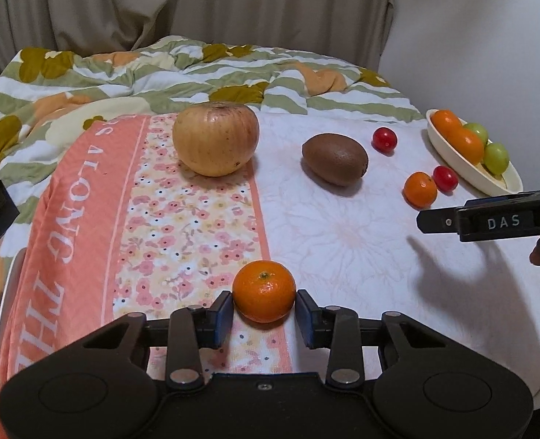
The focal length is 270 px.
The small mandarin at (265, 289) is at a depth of 141 millimeters.
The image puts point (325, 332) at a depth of 102 millimeters.
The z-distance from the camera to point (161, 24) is 978 millimeters.
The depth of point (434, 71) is 901 millimeters.
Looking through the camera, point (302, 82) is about 763 millimeters away.
